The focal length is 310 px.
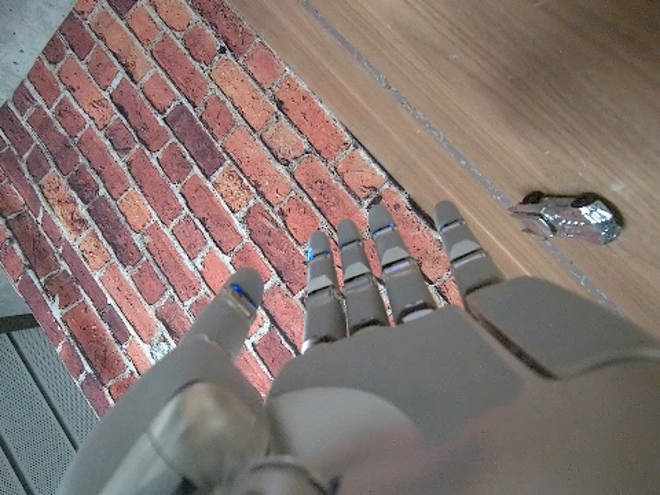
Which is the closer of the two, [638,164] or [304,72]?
[638,164]

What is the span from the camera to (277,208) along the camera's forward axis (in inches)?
24.15

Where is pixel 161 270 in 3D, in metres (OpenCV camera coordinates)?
(-0.371, 0.046, 0.656)

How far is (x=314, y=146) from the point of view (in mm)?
607

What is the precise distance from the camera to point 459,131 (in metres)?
0.270

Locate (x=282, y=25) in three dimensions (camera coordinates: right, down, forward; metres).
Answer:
(-0.073, -0.307, 0.467)

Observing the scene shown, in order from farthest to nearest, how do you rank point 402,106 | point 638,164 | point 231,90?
1. point 231,90
2. point 402,106
3. point 638,164

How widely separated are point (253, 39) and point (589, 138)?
2.166 feet

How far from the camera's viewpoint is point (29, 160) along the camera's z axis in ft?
2.431

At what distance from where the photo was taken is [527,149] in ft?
0.709

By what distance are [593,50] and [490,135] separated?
4.00 inches

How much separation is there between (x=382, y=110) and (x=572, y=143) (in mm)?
233

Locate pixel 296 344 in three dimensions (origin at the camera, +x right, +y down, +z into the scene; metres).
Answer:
(-0.067, 0.175, 0.593)

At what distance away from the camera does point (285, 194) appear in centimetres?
61.2

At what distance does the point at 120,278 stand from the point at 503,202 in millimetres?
753

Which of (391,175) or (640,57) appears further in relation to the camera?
(391,175)

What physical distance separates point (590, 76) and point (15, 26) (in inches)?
43.93

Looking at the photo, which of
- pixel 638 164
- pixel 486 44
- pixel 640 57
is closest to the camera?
pixel 640 57

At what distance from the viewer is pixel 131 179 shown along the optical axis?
0.683 meters

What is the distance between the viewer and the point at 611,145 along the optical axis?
162 millimetres

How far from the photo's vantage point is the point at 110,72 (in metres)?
0.707

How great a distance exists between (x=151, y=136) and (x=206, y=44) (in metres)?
0.221

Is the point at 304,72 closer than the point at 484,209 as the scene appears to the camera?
No
